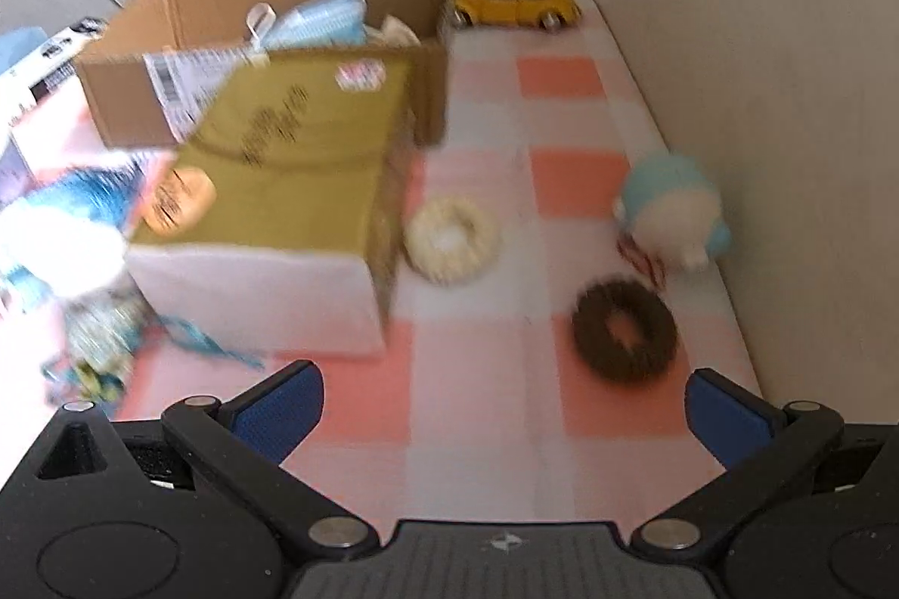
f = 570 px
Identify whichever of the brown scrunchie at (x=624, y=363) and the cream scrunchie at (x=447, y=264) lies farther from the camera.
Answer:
The cream scrunchie.
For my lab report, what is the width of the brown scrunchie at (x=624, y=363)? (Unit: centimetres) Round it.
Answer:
4 centimetres.
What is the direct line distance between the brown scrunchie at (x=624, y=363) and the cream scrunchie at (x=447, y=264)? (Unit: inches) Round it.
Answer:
3 inches.
